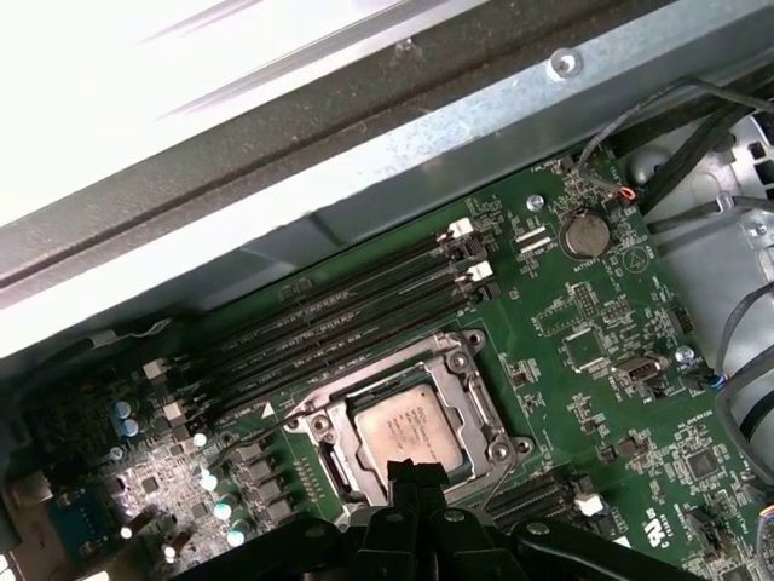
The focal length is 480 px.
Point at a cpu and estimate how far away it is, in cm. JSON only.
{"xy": [411, 430], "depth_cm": 21.7}
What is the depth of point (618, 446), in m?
0.225
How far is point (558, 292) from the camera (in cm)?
22.5
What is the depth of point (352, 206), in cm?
14.4
